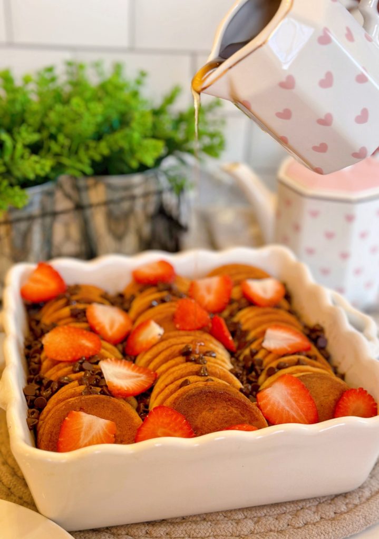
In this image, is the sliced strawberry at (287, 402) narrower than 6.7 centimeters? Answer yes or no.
yes
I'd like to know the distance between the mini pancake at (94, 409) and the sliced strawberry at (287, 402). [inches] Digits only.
4.7
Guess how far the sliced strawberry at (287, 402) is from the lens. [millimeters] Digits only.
566
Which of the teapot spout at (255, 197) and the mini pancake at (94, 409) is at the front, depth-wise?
mini pancake
